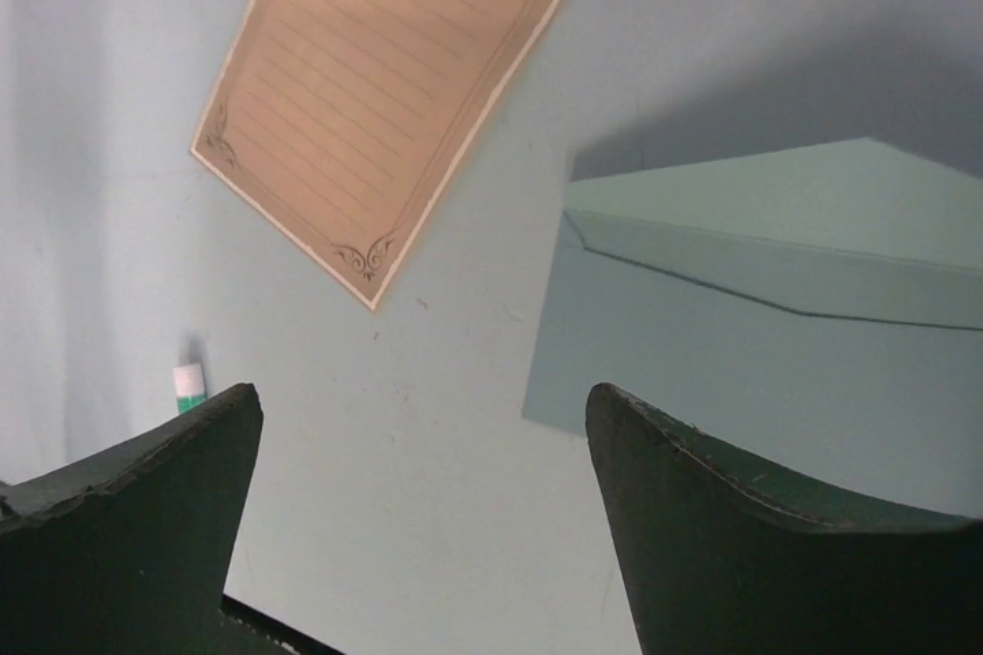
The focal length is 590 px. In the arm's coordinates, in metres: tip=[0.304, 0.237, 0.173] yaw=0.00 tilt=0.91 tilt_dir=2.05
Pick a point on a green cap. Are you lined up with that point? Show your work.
Green cap: at (190, 388)
Spot straight below the gripper: (589, 334)
Error right in the picture ≈ -0.270 m
Error up in the picture ≈ -0.051 m
Picture right, in the arm's axes = (cos(yaw), sin(yaw)) = (cos(0.00), sin(0.00)) = (1.000, 0.000)
Picture up, in the arm's axes = (-sin(yaw), cos(yaw)) = (0.000, 1.000)
Move = error right * picture right + error up * picture up = -0.270 * (1.000, 0.000) + (-0.051) * (0.000, 1.000) = (-0.270, -0.051) m
New position = tip + move = (0.304, 0.237) + (-0.270, -0.051) = (0.034, 0.186) m
Distance to move = sqrt((-0.270)^2 + (-0.051)^2) = 0.275 m
Lined up (within 0.02 m)? 0.275 >= 0.02, so no
